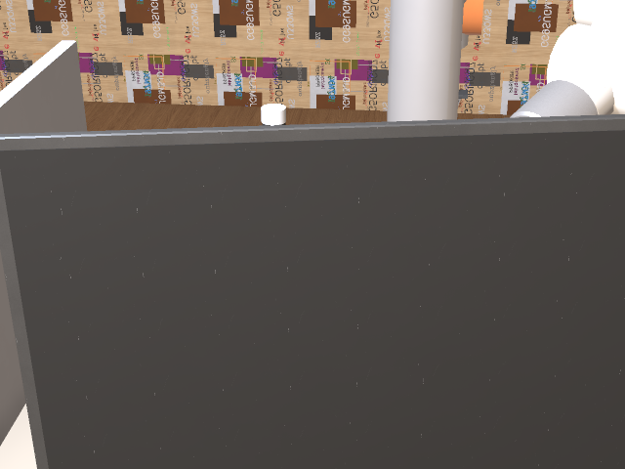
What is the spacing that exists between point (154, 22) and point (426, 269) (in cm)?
335.4

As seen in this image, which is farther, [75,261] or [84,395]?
[84,395]

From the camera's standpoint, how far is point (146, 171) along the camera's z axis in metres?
0.67

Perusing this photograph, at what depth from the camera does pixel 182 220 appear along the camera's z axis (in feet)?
2.26

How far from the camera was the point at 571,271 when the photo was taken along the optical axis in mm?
726

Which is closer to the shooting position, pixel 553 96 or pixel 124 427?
pixel 124 427

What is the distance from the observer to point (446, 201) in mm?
695

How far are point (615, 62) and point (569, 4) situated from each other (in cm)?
282.6

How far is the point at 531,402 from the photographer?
0.78 metres

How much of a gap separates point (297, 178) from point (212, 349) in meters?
0.15

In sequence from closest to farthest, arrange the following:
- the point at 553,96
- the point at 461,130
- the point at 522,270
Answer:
the point at 461,130, the point at 522,270, the point at 553,96

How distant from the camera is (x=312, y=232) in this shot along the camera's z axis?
69.8 centimetres

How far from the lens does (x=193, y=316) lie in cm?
72.2

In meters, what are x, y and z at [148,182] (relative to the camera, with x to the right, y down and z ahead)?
(-0.111, -0.035, 0.674)

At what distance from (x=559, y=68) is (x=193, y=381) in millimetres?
525

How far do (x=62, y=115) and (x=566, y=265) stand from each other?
2.464 ft

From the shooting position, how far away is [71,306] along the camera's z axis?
71.2cm

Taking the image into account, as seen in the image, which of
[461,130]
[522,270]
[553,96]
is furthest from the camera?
[553,96]

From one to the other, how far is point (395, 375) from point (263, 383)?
0.10m

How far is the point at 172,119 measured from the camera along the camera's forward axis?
12.661 feet

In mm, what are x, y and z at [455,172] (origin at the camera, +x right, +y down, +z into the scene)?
(99, -43, 685)

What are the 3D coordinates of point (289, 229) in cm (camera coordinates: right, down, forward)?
(-1.6, -0.4, 69.6)
